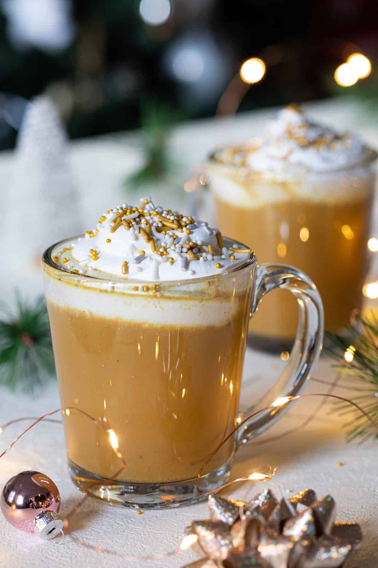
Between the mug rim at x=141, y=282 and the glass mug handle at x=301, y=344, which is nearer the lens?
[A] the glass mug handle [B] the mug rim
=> B
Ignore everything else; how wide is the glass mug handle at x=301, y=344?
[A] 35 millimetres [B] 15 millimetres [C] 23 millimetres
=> A
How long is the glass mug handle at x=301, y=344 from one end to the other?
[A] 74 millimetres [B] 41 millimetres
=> A
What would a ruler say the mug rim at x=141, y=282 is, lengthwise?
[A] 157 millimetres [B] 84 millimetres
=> B
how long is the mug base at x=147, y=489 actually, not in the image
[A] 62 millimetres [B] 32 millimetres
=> A
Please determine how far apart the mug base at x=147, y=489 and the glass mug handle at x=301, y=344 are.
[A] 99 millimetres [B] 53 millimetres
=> A
